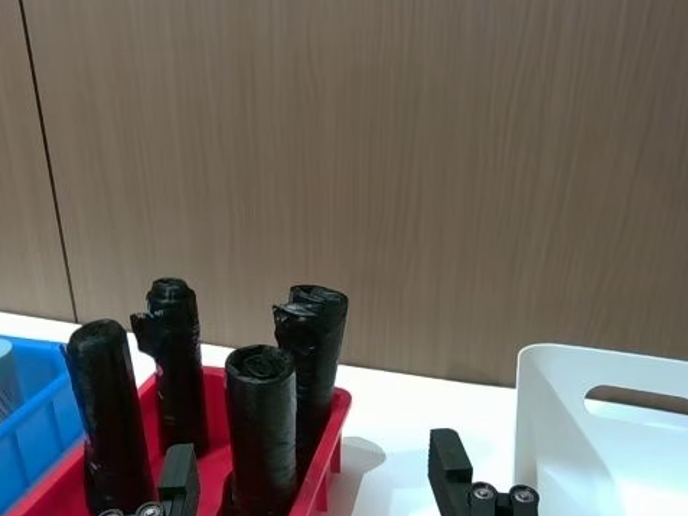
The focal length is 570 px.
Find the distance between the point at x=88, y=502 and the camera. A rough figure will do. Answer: 15 inches
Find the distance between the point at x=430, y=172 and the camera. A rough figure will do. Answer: 22 inches
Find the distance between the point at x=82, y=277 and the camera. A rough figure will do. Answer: 28 inches
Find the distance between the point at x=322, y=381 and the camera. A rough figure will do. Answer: 17 inches
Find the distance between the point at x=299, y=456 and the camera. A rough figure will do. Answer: 17 inches
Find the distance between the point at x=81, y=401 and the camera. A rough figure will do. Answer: 14 inches
